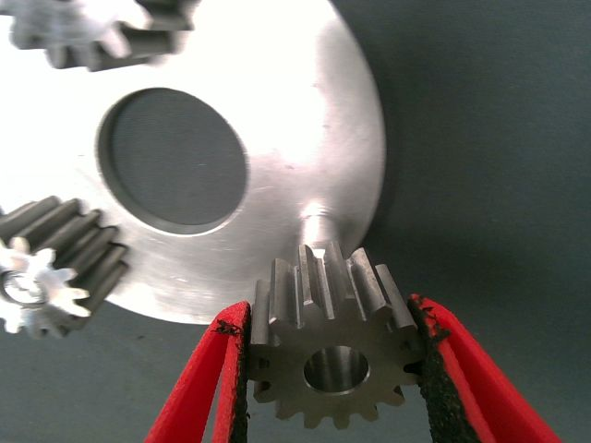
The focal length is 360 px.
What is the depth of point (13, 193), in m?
0.122
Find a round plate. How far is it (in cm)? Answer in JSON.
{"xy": [278, 65], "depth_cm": 10.4}
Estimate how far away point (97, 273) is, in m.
0.126
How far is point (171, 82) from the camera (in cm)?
10.8
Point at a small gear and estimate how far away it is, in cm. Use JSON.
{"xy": [335, 341], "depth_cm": 8.0}
